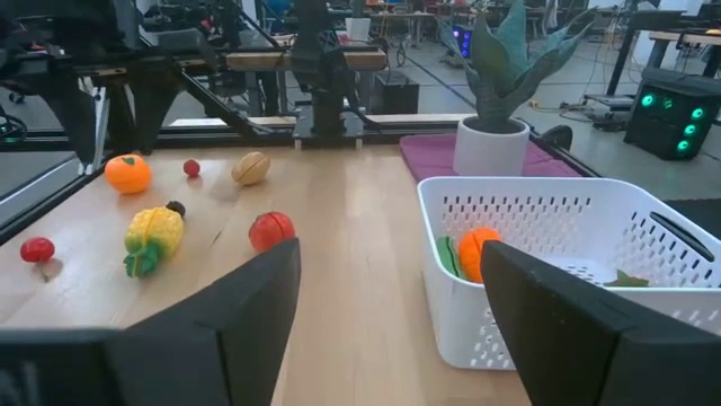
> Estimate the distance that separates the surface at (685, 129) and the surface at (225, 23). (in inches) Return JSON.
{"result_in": 129.2}
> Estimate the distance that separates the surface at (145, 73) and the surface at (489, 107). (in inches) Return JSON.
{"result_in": 16.0}
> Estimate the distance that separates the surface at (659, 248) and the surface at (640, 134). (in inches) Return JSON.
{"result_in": 137.9}
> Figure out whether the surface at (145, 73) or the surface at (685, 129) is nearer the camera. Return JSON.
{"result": "surface at (145, 73)"}
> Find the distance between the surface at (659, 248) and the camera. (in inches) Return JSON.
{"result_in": 11.1}
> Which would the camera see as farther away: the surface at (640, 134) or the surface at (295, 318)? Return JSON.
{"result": "surface at (640, 134)"}
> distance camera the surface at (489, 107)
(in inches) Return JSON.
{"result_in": 19.6}
